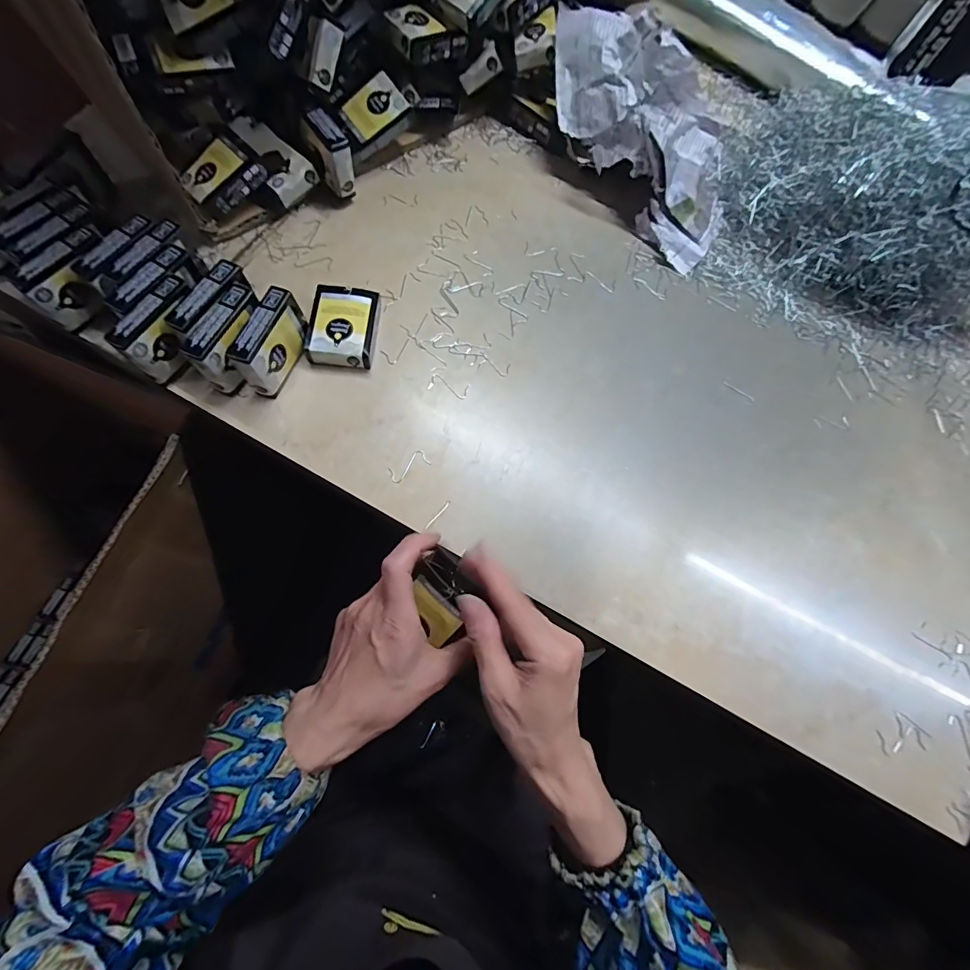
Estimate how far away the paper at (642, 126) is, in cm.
46.7
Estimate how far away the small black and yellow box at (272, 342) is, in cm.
38.1
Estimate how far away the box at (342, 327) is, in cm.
41.4
